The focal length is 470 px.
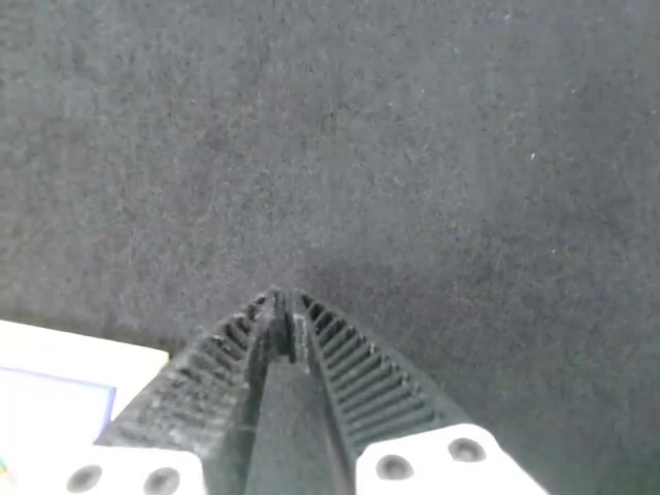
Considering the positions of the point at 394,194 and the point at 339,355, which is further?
the point at 394,194

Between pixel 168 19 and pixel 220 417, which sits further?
pixel 168 19

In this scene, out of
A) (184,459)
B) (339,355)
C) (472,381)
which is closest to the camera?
(184,459)

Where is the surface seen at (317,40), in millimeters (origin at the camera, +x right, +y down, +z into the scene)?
(-2, -65, 153)

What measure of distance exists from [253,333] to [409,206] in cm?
6.8

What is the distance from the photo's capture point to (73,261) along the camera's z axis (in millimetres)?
143

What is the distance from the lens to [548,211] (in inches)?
5.90

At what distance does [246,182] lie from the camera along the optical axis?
14.7cm

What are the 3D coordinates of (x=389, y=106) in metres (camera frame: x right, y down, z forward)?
(0.021, -0.043, 0.152)

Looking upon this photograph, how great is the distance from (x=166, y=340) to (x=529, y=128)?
0.133 m

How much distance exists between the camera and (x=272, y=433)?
140 millimetres

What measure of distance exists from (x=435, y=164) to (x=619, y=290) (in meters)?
0.070

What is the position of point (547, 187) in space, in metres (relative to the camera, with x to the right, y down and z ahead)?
(0.071, -0.017, 0.151)

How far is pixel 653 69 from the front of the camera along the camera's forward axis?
0.156 metres

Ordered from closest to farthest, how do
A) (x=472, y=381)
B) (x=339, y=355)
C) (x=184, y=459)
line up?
(x=184, y=459)
(x=339, y=355)
(x=472, y=381)

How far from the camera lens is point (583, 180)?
151 mm

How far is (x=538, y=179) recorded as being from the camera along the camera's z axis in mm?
151

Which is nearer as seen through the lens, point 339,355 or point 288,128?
point 339,355

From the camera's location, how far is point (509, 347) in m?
0.145

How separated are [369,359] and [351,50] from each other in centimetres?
10.3

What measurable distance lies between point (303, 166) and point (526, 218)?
7.3cm

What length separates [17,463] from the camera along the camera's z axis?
0.427 ft

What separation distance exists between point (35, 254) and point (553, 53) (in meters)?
0.177
